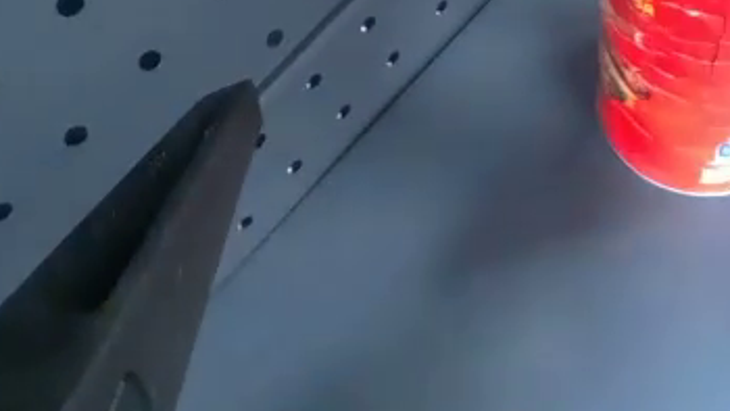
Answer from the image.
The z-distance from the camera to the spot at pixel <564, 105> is 23 cm.
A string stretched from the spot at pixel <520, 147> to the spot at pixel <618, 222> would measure 4 cm.
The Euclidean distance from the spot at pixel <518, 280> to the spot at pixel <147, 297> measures 15 cm.
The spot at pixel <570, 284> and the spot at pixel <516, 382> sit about 3 cm from each other.
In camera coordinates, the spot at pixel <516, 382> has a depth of 21 cm.
